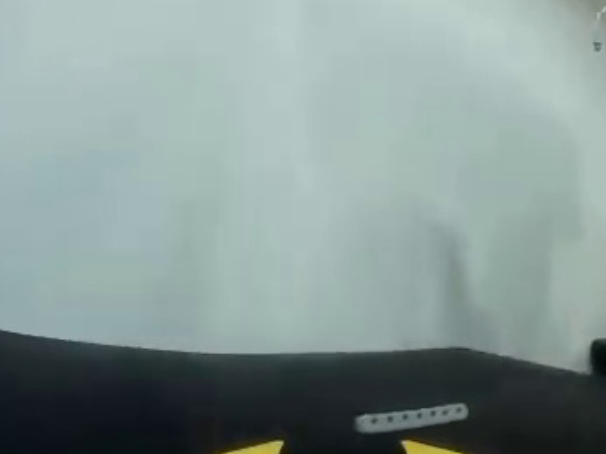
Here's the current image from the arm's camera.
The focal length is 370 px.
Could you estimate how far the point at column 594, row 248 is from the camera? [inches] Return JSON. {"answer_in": 38.6}
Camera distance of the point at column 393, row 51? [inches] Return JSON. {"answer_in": 29.0}
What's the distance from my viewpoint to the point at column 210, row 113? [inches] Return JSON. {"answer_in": 23.4}
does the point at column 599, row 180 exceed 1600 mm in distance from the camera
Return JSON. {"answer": false}
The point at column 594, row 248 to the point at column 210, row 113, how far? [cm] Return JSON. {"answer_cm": 121.9}
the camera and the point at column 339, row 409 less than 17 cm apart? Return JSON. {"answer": false}
